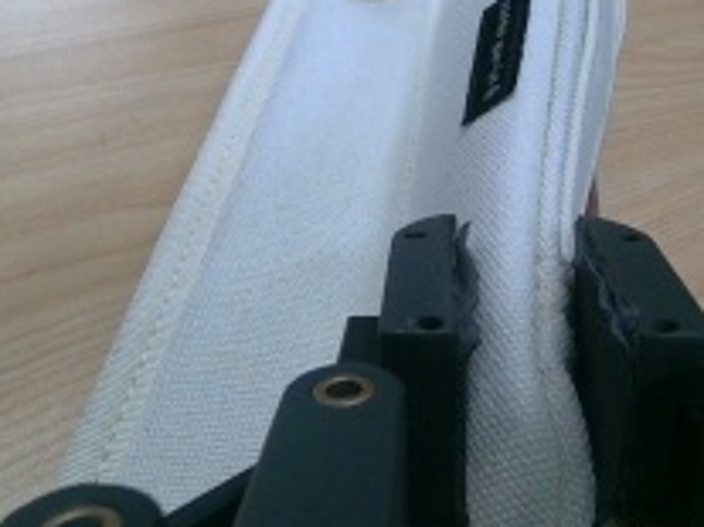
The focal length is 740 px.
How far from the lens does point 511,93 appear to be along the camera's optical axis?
0.154m

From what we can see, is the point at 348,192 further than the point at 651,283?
Yes

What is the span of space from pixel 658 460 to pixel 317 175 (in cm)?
15.0

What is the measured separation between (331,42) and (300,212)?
73 millimetres

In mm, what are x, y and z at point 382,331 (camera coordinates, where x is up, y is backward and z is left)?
(-8, -85, -4)

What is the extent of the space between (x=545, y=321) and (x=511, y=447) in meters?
0.020

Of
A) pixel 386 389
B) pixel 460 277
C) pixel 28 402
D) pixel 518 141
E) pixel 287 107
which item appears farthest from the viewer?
pixel 287 107

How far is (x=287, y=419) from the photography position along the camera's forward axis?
0.074m

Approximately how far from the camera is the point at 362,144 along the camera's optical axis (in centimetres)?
22.3

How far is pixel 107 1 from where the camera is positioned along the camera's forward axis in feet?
0.853

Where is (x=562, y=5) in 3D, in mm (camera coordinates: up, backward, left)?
(59, -165, -48)

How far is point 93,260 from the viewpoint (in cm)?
19.9

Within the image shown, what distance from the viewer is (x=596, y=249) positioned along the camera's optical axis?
102 millimetres

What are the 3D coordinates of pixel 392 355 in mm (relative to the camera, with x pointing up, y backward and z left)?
(-11, -85, -5)

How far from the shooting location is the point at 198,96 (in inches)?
9.52

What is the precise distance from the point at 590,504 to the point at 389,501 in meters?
0.045

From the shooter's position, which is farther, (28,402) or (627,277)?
(28,402)

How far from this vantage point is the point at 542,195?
5.03 inches

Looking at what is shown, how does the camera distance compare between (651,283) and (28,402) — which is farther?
(28,402)

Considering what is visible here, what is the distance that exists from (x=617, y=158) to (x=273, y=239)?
5.38 inches

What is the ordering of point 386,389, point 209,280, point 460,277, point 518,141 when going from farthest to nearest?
point 209,280
point 518,141
point 460,277
point 386,389

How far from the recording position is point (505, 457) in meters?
0.096

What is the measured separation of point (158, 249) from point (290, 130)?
0.180ft
